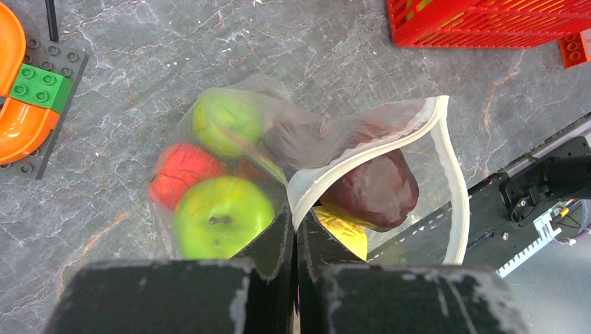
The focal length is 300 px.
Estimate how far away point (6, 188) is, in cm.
26.9
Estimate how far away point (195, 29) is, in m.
0.33
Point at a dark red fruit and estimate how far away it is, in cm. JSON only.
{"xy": [372, 188], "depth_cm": 20.2}
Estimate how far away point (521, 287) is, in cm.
43.4
